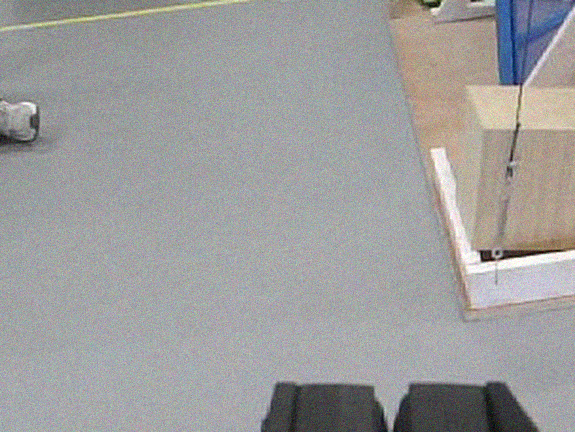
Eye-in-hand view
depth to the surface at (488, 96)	1.68 m.
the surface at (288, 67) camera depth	3.02 m.
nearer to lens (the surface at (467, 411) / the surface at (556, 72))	The surface at (467, 411).
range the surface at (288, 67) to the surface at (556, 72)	1.12 m.
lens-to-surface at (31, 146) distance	2.75 m.
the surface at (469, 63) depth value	2.76 m.
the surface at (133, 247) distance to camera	2.12 m.
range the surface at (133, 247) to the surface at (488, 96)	0.88 m.
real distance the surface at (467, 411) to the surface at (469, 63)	2.74 m.
